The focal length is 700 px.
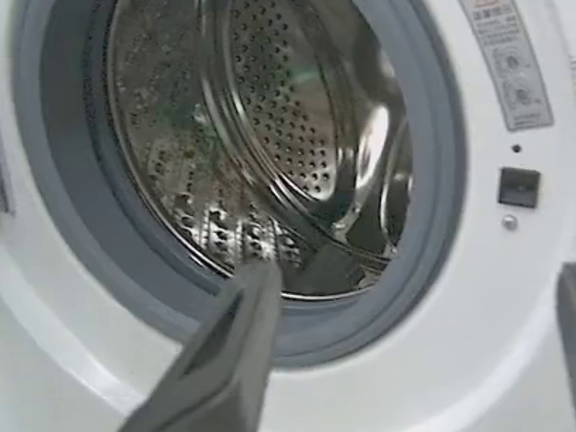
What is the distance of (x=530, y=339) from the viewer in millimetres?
387

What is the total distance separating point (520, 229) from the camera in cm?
37.7

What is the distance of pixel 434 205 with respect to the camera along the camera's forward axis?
39.6 cm

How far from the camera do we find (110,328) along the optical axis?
574 mm

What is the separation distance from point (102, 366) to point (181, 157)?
22.5 cm

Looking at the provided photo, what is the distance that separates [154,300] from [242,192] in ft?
1.023

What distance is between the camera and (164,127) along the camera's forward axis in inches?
26.88

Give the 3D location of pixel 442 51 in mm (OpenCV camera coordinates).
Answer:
(84, -90, 371)

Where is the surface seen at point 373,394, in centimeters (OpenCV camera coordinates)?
(5.8, 12.3, 46.8)

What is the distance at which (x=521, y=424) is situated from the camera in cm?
39.8

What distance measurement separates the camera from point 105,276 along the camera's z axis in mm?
559

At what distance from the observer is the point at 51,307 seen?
0.597 metres

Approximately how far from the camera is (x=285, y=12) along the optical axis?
80.3 cm

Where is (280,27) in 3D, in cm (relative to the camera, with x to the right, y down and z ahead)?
(-0.7, -21.7, 81.0)

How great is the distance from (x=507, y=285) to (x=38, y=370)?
0.407 m

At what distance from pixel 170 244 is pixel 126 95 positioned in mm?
133
